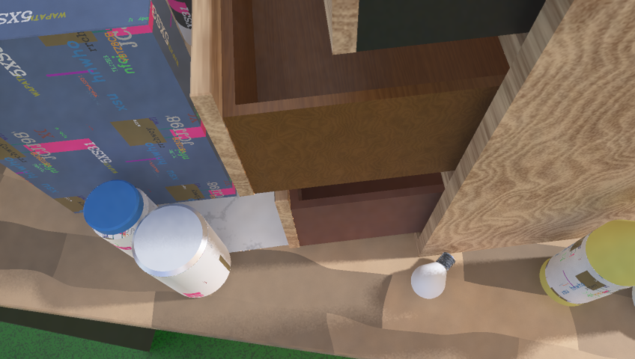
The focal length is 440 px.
[request] depth check: the can at column 181, row 250 beyond the surface at column 196, row 304? Yes or no?
[reply] No.
[request] camera distance: the bulb at column 432, row 277 less than the surface at column 561, row 179? Yes or no?
[reply] No.
[request] Is the surface at column 438, row 144 in excess of 0.2 metres from the lens? Yes or no?
[reply] Yes.
[request] Quick one: depth of the surface at column 168, row 158?
[reply] 0.454 metres.
